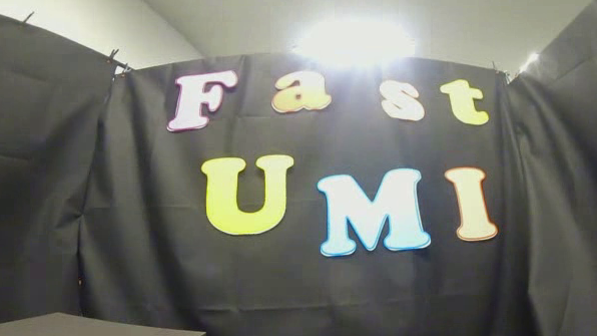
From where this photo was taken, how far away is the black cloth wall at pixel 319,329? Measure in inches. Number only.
34.8
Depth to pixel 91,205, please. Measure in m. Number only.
1.050
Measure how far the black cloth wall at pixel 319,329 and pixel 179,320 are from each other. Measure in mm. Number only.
482
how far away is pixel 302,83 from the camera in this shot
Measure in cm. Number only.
132.7
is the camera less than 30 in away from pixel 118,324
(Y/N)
Y
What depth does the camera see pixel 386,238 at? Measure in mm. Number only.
974
